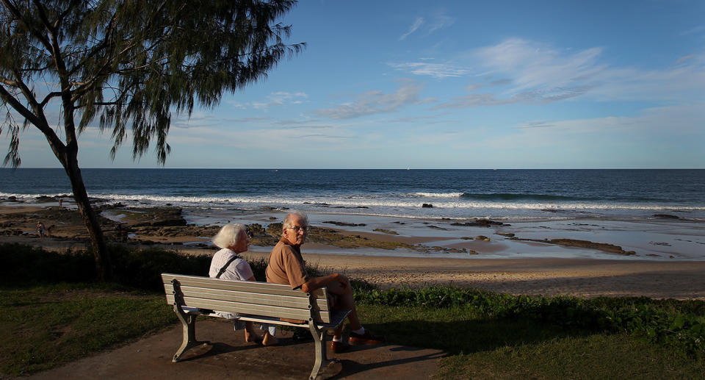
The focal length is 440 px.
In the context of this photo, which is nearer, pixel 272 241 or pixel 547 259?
pixel 547 259

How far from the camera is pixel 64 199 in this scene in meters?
39.0

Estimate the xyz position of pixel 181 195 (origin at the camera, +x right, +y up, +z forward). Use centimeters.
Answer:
(-1749, -60, 4525)

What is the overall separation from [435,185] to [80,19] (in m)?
61.2

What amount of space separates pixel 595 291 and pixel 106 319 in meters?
9.40

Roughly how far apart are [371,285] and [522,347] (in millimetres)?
4360

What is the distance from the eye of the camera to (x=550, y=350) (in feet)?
13.3

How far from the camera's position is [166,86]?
18.8ft

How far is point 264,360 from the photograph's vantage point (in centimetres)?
383

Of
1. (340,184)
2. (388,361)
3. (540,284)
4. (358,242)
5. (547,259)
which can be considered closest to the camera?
(388,361)

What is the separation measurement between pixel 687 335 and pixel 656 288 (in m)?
7.49

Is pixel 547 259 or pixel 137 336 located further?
pixel 547 259

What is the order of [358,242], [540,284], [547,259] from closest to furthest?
1. [540,284]
2. [547,259]
3. [358,242]

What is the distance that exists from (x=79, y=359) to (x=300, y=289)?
2081 millimetres

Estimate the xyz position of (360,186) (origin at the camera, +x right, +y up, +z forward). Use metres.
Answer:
(1.08, 0.51, 61.69)

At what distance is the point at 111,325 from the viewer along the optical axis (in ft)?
15.3

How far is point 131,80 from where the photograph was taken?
6352mm

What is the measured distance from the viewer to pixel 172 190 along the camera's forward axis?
52.9 metres

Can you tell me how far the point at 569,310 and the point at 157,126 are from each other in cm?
602

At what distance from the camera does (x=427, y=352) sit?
405 cm

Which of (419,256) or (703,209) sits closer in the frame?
(419,256)

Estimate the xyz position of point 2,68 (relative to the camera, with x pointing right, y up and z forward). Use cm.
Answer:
(-459, 159, 580)

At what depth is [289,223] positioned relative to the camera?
147 inches
